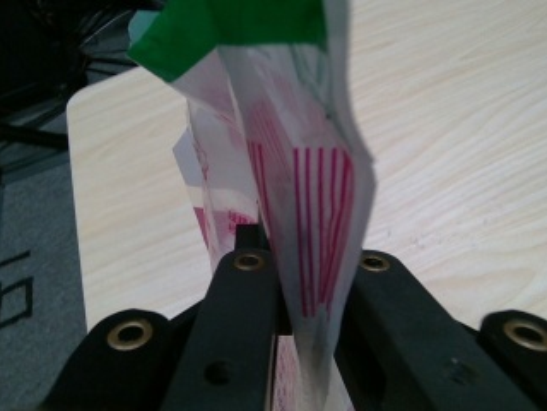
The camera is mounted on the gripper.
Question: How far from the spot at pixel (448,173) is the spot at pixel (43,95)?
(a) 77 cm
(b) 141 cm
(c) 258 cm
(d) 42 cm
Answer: b

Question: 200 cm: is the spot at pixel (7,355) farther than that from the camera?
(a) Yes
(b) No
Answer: b

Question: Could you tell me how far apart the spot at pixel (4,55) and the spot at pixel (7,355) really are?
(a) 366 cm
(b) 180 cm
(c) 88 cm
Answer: c

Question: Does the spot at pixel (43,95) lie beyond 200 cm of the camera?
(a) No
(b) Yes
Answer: a

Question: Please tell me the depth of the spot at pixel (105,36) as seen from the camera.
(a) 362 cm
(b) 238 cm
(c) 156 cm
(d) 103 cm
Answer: c

